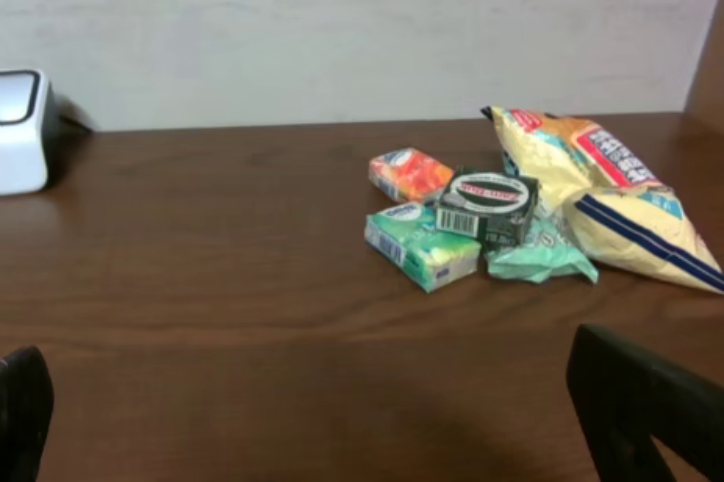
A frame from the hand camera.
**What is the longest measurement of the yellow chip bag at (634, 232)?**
~19.2 cm

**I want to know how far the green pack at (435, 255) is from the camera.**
~35.6 cm

